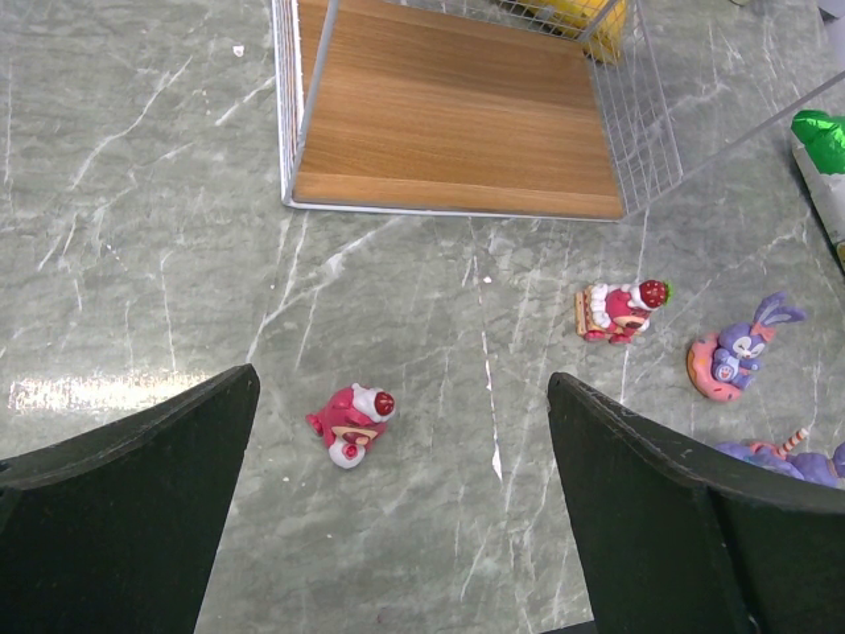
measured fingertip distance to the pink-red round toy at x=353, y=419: 15.1 cm
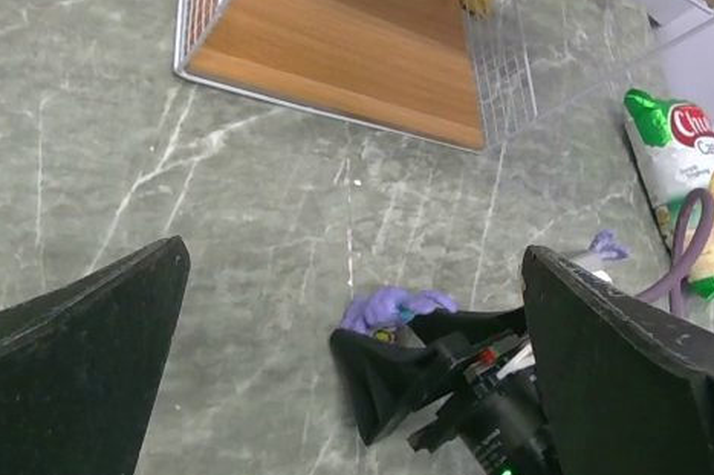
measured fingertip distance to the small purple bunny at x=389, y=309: 26.1 cm
